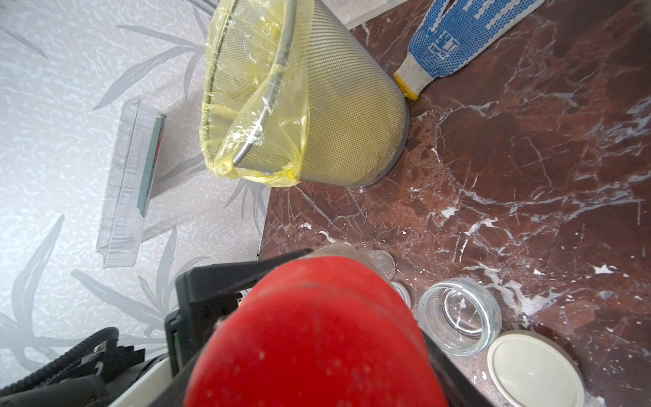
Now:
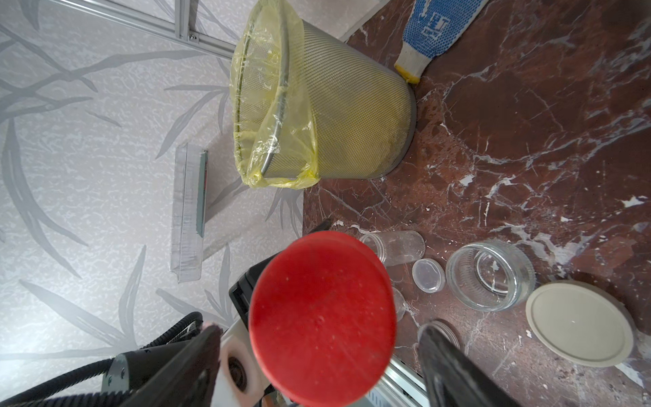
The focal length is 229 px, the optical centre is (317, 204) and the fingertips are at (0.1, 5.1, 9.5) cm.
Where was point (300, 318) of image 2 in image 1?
out of view
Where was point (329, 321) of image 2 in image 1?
out of view
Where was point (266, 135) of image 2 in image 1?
[248, 121]
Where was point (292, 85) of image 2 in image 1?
[291, 67]
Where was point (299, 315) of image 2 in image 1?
out of view
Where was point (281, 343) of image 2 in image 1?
out of view
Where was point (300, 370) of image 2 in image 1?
out of view
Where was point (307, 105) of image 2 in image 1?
[304, 96]
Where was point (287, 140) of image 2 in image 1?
[274, 133]
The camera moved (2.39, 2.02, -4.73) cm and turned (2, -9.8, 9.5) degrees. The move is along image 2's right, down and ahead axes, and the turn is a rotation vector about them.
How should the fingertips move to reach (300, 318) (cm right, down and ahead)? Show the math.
Same point in image 1: out of view, so can't triangulate
Depth ≈ 9.0 cm
Right of the camera ≈ -0.7 cm
Down from the camera ≈ 4.2 cm
Offset = (right, down, depth) - fingertips = (-0.7, 4.2, 9.0) - (0.1, 5.1, 9.5) = (-0.8, -0.9, -0.5) cm
Between the fingers? maybe
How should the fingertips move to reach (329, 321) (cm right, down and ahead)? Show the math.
Same point in image 1: out of view, so can't triangulate
Depth ≈ 8.9 cm
Right of the camera ≈ 0.4 cm
Down from the camera ≈ 4.2 cm
Offset = (right, down, depth) - fingertips = (0.4, 4.2, 8.9) - (0.1, 5.1, 9.5) = (0.3, -0.9, -0.6) cm
Between the fingers? maybe
